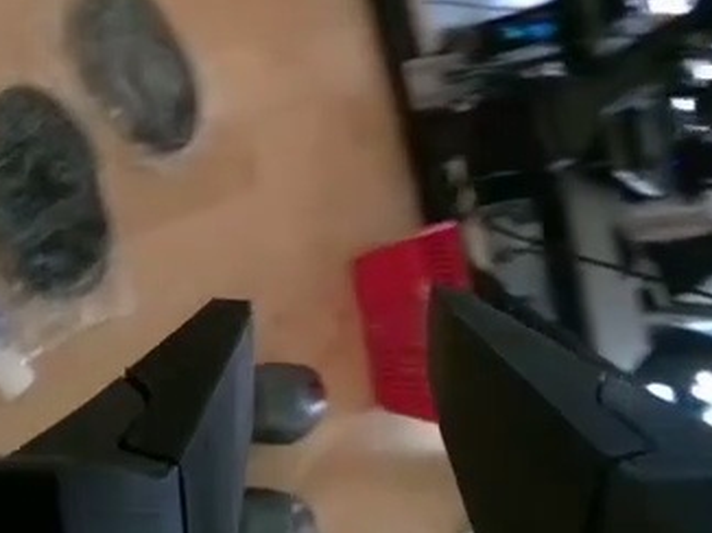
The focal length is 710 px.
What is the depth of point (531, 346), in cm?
8.3
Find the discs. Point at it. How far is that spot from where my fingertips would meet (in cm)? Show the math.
Where the fingertips would meet: at (335, 310), depth ≈ 11.0 cm
Discs: at (36, 188), depth ≈ 31.4 cm
Ahead = object depth − fingertip depth = 31.4 − 11.0 = 20.4 cm
Right of the fingertips ≈ -11.4 cm
Down from the fingertips ≈ -1.8 cm
Distance = √(ahead² + right² + down²) = √(20.4² + (-11.4)² + (-1.8)²) = 23.4 cm
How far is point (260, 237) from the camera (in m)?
0.465
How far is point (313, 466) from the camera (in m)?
0.471
